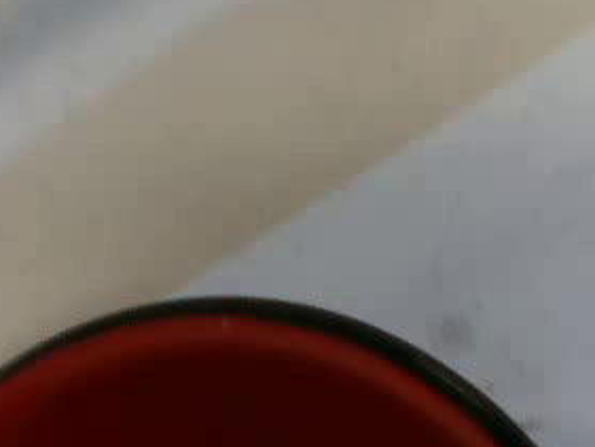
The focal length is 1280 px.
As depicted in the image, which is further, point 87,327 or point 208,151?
point 208,151

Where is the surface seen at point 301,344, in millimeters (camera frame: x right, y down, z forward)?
(1, 22, 227)

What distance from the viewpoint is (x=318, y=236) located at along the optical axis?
298 mm

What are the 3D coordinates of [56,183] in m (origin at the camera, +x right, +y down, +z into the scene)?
(-0.062, -0.010, 0.328)

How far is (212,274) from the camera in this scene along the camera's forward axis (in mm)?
303

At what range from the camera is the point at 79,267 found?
1.039 feet

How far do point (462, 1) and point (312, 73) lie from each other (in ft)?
0.128

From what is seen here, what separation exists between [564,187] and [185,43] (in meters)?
0.106

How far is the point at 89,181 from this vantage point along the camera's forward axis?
1.067ft

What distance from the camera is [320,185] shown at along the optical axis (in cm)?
30.2

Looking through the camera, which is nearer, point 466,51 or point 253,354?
point 253,354

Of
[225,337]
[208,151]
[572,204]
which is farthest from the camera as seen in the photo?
[208,151]

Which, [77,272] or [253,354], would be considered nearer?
[253,354]

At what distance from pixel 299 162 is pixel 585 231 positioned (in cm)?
7.0

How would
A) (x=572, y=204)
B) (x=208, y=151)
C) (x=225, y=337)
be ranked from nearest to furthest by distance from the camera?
(x=225, y=337)
(x=572, y=204)
(x=208, y=151)

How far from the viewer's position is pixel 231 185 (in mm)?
311

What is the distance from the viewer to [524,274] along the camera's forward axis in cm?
27.8

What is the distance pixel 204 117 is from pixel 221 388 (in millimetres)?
99

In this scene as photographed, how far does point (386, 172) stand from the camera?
11.73 inches

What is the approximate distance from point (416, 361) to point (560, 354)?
0.185ft

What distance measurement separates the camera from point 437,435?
0.221 m

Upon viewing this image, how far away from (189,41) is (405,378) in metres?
0.138

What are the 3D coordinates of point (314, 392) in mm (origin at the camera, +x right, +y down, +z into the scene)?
(3, 31, 233)
